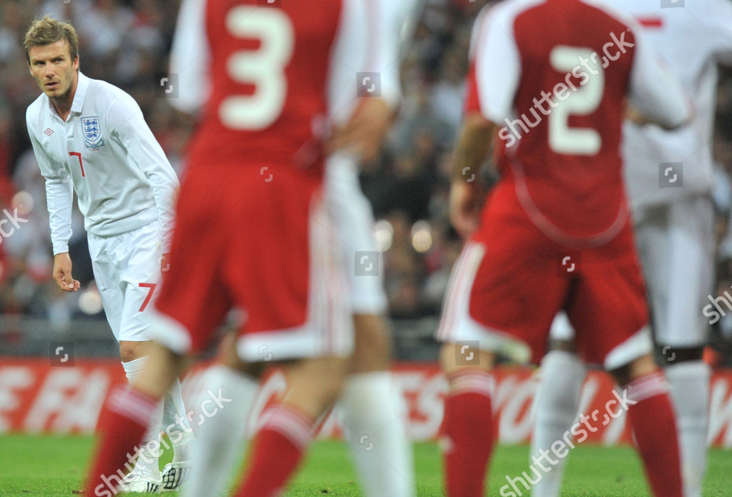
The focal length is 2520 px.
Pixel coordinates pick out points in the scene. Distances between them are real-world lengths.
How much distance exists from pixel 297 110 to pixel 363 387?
40.1 inches

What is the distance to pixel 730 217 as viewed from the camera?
28811 millimetres

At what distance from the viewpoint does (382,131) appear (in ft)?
26.7

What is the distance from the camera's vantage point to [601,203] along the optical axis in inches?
383

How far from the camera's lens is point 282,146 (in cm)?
814

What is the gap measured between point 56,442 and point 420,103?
31.0 feet

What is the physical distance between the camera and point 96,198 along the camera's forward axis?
52.6 ft

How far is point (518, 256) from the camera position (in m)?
9.78

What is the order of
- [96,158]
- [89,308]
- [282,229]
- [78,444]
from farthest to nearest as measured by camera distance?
[89,308] > [78,444] > [96,158] > [282,229]

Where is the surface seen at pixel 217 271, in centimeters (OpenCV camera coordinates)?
(-48, 7, 820)

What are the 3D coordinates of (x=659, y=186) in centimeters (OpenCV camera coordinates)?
(128, -27, 1096)

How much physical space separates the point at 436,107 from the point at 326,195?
25279mm

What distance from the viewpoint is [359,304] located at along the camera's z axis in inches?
335

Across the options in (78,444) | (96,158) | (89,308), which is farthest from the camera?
(89,308)

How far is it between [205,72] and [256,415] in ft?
62.1

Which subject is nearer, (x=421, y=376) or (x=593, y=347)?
(x=593, y=347)

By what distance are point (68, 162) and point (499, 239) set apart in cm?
667

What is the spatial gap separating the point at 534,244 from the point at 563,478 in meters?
8.43

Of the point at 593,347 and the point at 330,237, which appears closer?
the point at 330,237

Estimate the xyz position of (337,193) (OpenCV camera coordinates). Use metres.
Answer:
(-0.10, -0.19, 8.65)

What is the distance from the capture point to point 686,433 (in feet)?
36.7

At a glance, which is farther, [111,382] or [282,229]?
[111,382]

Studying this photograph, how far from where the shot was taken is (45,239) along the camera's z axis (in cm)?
3294
